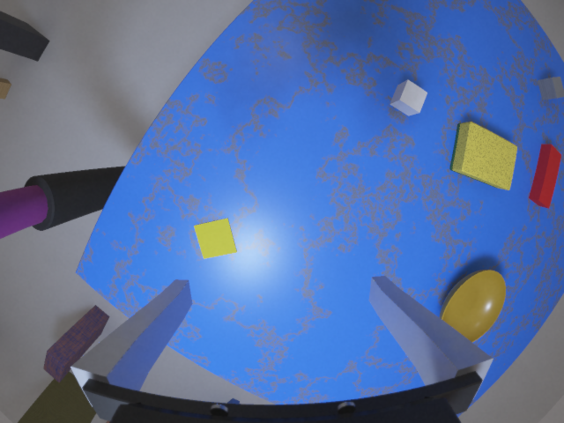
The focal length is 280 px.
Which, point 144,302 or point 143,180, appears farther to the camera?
point 144,302

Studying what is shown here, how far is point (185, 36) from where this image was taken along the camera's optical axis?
89.1 centimetres

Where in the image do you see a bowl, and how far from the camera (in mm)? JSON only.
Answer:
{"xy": [474, 303], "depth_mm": 387}

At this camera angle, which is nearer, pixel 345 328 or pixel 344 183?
pixel 344 183

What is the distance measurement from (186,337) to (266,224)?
227 millimetres

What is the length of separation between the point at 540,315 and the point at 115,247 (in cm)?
88.6

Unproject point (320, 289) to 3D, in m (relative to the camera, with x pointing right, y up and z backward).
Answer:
(0.054, -0.109, -0.372)

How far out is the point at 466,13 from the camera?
29.5 cm

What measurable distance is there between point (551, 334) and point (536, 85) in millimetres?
2311

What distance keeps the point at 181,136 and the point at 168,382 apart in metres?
1.420

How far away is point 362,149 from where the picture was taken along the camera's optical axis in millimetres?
337

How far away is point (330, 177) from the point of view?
343mm

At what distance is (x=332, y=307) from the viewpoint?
37.9 centimetres

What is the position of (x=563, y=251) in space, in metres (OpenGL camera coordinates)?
(0.641, -0.091, -0.385)

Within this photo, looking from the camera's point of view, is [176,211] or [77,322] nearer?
[176,211]

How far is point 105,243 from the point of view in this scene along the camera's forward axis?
0.351m

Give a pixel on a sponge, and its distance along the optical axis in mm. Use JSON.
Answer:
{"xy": [483, 156], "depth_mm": 309}

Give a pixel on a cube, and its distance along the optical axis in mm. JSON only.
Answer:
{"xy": [408, 98], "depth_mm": 295}

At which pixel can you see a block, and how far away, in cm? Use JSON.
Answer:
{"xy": [545, 175], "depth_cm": 32.3}

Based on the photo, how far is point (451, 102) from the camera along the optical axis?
326mm

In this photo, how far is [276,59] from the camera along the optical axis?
312 millimetres

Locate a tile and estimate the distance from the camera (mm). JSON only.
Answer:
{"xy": [215, 238], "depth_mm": 351}
